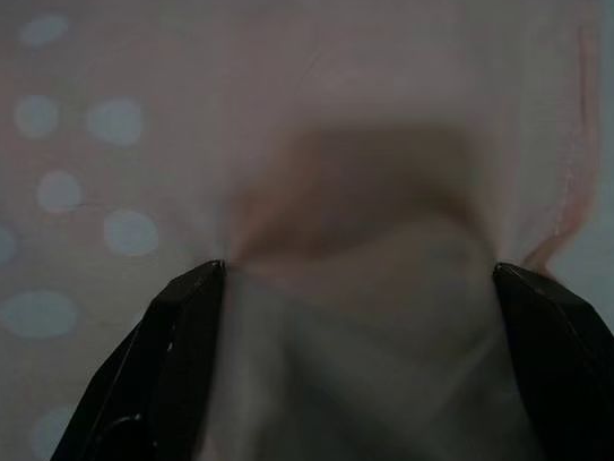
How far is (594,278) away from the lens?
11.0cm

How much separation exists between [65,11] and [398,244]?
0.099m

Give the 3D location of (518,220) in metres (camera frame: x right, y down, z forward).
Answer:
(0.048, -0.002, 0.103)

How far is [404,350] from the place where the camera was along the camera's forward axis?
97 millimetres

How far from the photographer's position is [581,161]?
4.28 inches

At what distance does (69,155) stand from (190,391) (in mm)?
64

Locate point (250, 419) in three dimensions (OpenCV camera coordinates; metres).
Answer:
(-0.011, 0.038, 0.095)

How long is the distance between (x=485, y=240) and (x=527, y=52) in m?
0.048

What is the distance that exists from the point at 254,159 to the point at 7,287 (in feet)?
0.201

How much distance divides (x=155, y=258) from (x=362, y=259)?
0.048 meters

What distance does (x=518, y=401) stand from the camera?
0.300ft

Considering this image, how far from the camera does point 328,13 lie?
0.110 meters

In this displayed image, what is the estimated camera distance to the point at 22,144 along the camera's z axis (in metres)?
0.109

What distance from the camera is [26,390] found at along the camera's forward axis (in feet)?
0.313

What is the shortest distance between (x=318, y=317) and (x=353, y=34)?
6.7 cm

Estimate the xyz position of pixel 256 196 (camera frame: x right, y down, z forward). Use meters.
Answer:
(-0.012, -0.008, 0.110)

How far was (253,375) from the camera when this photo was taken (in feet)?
0.321

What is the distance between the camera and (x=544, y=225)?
0.353 feet
